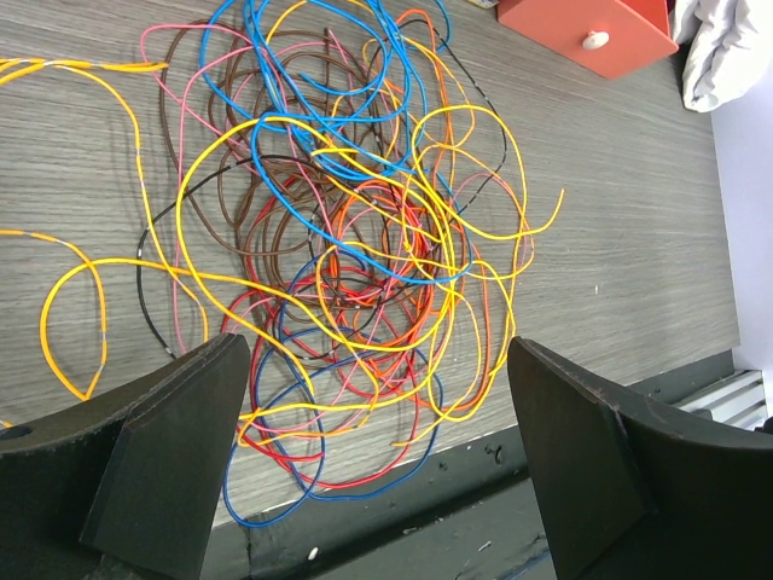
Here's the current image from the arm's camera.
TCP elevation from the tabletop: 11.5 cm
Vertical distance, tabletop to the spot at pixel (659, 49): 5.7 cm
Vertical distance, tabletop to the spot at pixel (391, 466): 0.0 cm
